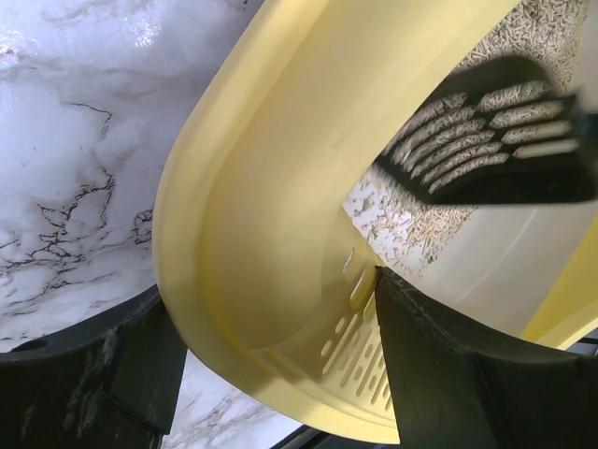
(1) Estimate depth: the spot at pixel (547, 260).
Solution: About 28.8 centimeters.
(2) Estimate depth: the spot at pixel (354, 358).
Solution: About 14.2 centimeters.
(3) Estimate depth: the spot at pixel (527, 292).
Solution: About 28.6 centimeters.
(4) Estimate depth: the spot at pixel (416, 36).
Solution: About 8.5 centimeters.
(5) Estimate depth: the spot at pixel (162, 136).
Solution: About 16.6 centimeters.
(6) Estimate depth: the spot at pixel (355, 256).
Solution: About 13.1 centimeters.
